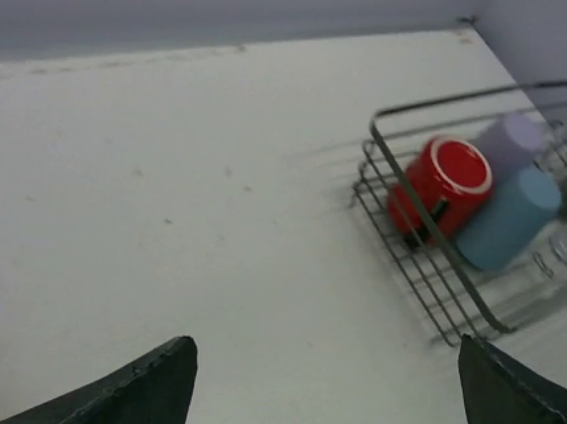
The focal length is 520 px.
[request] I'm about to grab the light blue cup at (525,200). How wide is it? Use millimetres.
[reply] 60 mm.
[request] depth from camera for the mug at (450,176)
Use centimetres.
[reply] 50.9 cm.
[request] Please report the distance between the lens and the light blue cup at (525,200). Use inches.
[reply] 19.8 in.
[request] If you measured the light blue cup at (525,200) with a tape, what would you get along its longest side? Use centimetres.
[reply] 12.3 cm.
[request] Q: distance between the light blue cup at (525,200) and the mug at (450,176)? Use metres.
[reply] 0.077 m.
